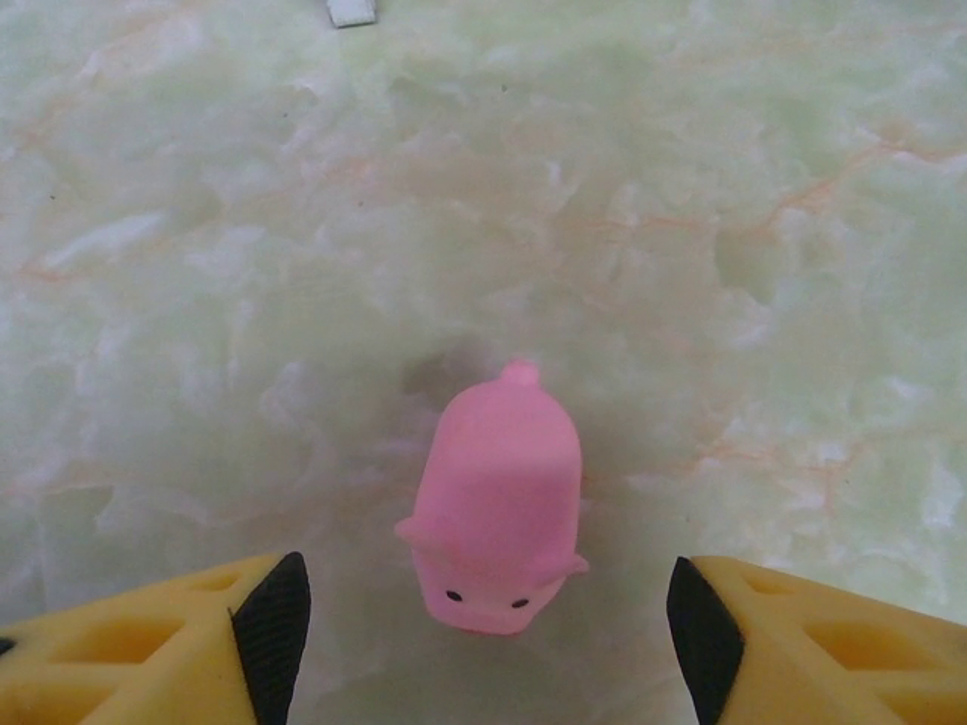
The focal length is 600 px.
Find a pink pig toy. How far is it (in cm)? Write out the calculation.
Pixel: (491, 527)
Opposite edges: (481, 385), (498, 633)
Size in the image = sqrt((498 - 481)**2 + (633 - 385)**2) = 249 px
Actual size ~ 4.4 cm
Depth = focal length * actual size / size in the image = 600 * 4.4 / 249 = 10.6 cm
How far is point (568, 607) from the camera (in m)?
0.120
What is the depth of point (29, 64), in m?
0.159
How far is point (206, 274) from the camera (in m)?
0.141
